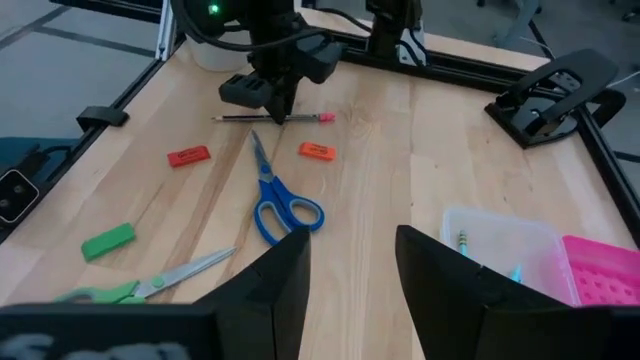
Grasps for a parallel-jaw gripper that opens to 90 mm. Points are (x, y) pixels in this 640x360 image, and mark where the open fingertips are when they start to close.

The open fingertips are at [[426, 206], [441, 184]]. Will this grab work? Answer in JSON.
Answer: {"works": false, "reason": "misses"}

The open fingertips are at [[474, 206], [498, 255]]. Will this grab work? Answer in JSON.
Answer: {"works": true}

